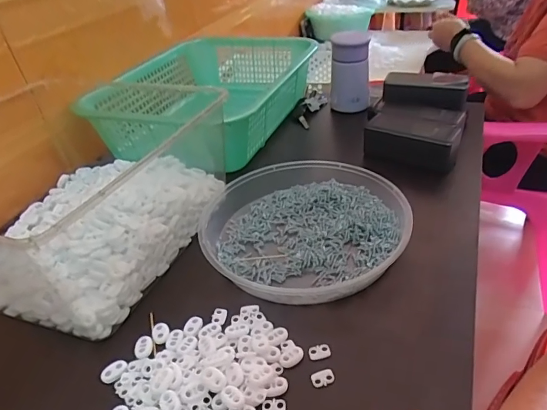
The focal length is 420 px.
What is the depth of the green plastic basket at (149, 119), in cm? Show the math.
Endpoints: (72, 104), (295, 104)
True size ~ 38.1 cm
Apparent size = 295 - 72 = 223 px
Depth = focal length * true size / apparent size = 420 * 38.1 / 223 = 71.8 cm
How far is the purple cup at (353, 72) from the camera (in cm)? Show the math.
Endpoints: (350, 31), (349, 113)
True size ~ 14.8 cm
Apparent size = sqrt((350 - 349)**2 + (113 - 31)**2) = 82 px
Depth = focal length * true size / apparent size = 420 * 14.8 / 82 = 75.8 cm
